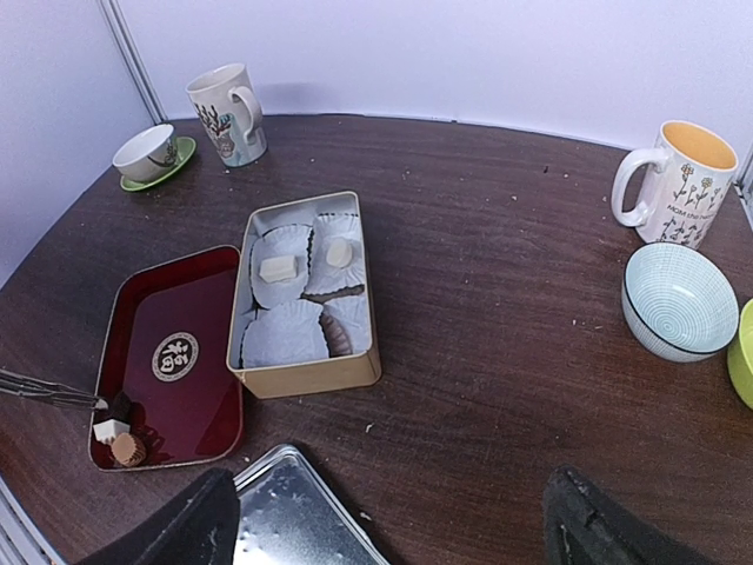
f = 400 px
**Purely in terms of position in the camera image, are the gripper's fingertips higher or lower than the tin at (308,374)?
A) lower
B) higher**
A)

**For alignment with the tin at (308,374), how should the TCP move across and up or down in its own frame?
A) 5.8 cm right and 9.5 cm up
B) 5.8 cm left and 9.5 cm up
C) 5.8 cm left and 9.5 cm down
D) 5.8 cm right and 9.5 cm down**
C)

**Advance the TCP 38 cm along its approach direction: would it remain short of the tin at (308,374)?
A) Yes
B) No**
B)

